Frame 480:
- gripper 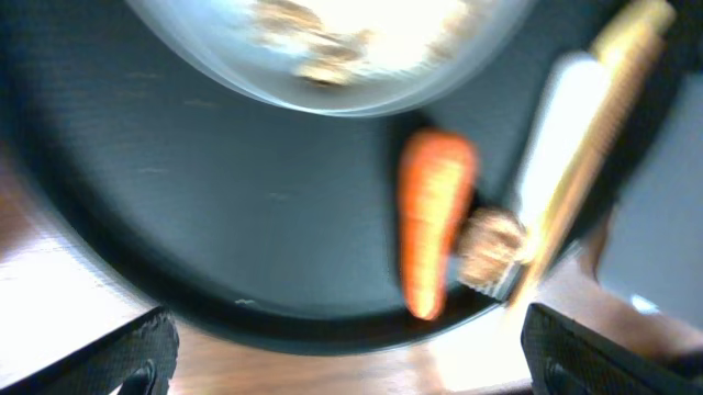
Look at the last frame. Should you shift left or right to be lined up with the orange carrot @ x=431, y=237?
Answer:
right
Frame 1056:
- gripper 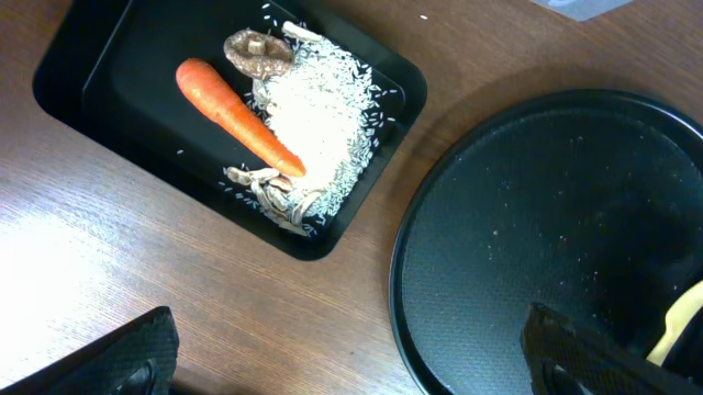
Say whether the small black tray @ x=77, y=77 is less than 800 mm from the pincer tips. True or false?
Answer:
true
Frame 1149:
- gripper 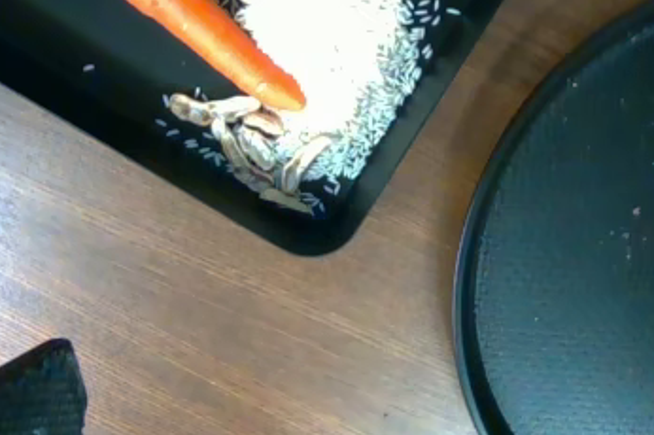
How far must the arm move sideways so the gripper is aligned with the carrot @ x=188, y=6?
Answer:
left 95 mm
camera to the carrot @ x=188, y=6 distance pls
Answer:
296 mm
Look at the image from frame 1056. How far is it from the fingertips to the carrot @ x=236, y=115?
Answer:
246 mm
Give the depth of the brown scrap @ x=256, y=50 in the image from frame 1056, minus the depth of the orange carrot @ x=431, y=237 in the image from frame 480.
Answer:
82 mm
